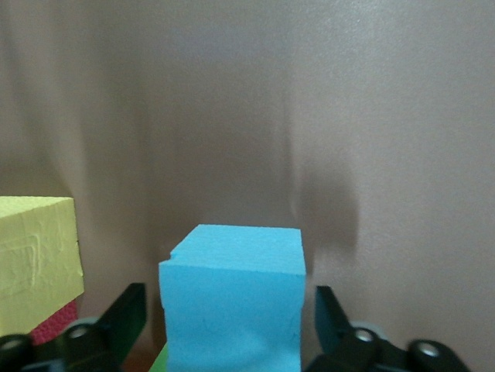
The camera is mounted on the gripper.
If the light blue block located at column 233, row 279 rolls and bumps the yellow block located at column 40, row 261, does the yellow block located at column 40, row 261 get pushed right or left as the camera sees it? Left
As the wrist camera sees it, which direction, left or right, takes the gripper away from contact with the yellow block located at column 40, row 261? Right
